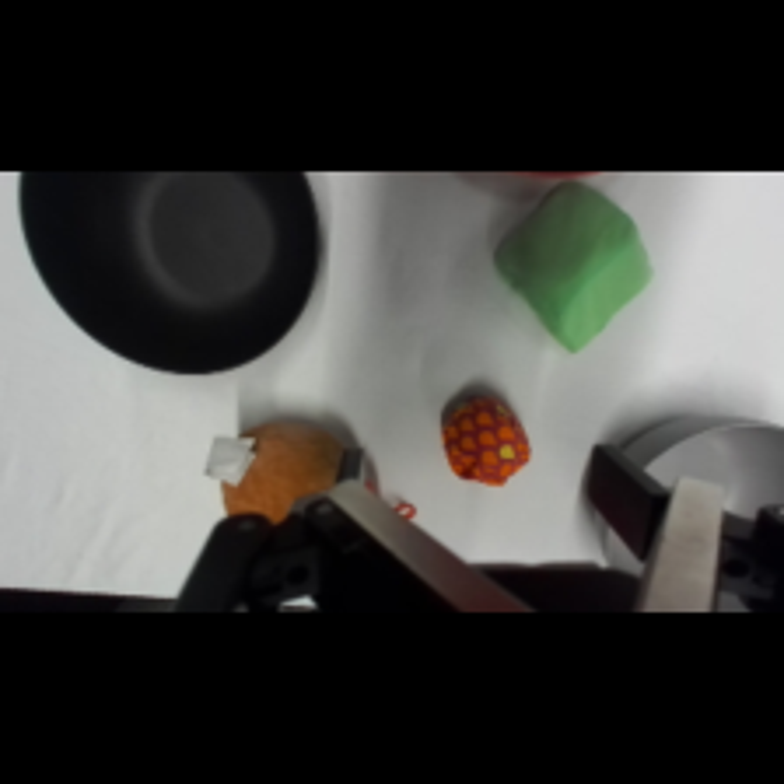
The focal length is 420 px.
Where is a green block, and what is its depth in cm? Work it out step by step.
Pixel: (575, 264)
Opposite edges: (528, 213), (622, 307)
Span in pixels = √((622 - 528)² + (307 - 213)²) = 133 px
Real span ≈ 9.8 cm
Depth = focal length · real span / span in pixels = 420 · 9.8 / 133 = 30.9 cm
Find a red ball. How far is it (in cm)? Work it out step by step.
Pixel: (484, 439)
Opposite edges: (445, 456), (517, 420)
Span in pixels = √((517 - 445)² + (456 - 420)²) = 80 px
Real span ≈ 6.1 cm
Depth = focal length · real span / span in pixels = 420 · 6.1 / 80 = 32.0 cm
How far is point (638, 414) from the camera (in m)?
0.362
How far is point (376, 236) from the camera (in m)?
0.315
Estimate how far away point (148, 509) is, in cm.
38.2
